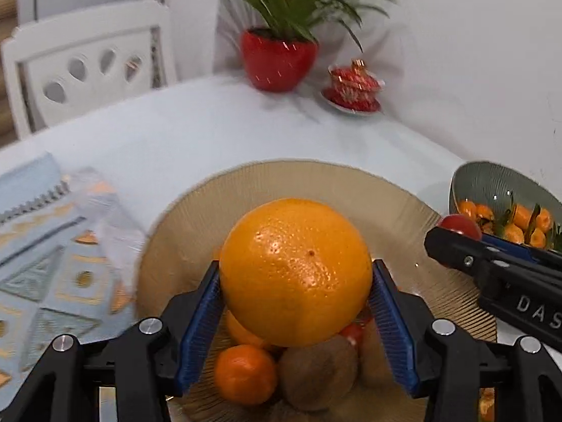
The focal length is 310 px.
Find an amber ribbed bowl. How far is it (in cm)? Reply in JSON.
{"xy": [204, 219], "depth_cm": 25.0}
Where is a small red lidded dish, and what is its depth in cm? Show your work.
Position in the image: (354, 90)
Edge pixels: (330, 77), (378, 93)
Span in the image = √((378 - 330)² + (93 - 77)²) = 51 px
Real span ≈ 9.2 cm
Depth = focal length · real span / span in the image = 310 · 9.2 / 51 = 55.9 cm
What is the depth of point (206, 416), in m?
0.135
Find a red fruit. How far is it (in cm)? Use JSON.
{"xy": [459, 224], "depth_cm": 16.6}
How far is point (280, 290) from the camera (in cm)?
9.6
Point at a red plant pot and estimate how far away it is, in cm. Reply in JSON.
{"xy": [277, 59], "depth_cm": 53.4}
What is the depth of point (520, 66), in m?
0.405
